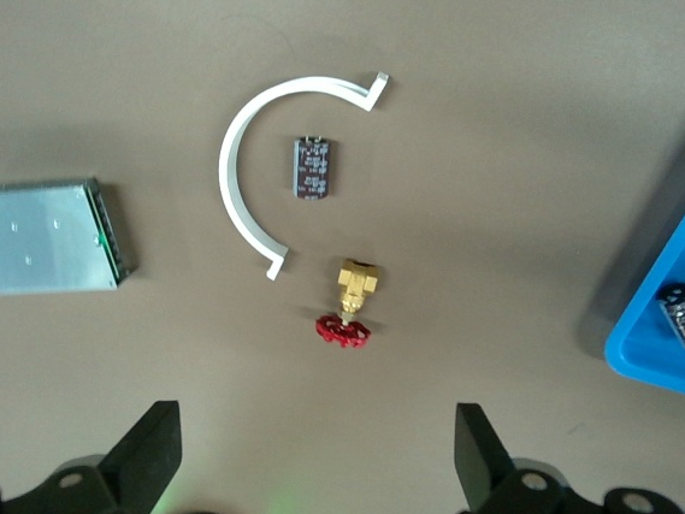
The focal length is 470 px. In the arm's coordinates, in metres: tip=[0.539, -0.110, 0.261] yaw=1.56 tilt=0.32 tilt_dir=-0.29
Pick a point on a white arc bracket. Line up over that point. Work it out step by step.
White arc bracket: pixel (352, 93)
Where the gripper would land: (360, 206)
Offset right in the image ≈ -0.004 m
Offset up in the image ≈ 0.097 m
Image right, in the arm's axes = (cos(yaw), sin(yaw)) = (cos(1.56), sin(1.56)) = (0.011, 1.000)
Image up, in the arm's axes = (-sin(yaw), cos(yaw)) = (-1.000, 0.011)
Move = offset right * image right + offset up * image up = -0.004 * (0.011, 1.000) + 0.097 * (-1.000, 0.011) = (-0.097, -0.003) m
Target = tip + move = (0.539, -0.110) + (-0.097, -0.003) = (0.442, -0.113) m
Length of the move = sqrt((-0.097)^2 + (-0.003)^2) = 0.097 m
Lined up before the move (within 0.02 m)? 0.097 >= 0.02, so no
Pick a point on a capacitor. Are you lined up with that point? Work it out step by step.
Capacitor: pixel (678, 300)
Where the gripper would land: (360, 206)
Offset right in the image ≈ 0.273 m
Offset up in the image ≈ -0.075 m
Image right, in the arm's axes = (cos(yaw), sin(yaw)) = (cos(1.56), sin(1.56)) = (0.011, 1.000)
Image up, in the arm's axes = (-sin(yaw), cos(yaw)) = (-1.000, 0.011)
Move = offset right * image right + offset up * image up = 0.273 * (0.011, 1.000) + (-0.075) * (-1.000, 0.011) = (0.078, 0.272) m
Target = tip + move = (0.539, -0.110) + (0.078, 0.272) = (0.617, 0.162) m
Length of the move = sqrt(0.078^2 + 0.272^2) = 0.283 m
Lined up (within 0.02 m)? 0.283 >= 0.02, so no
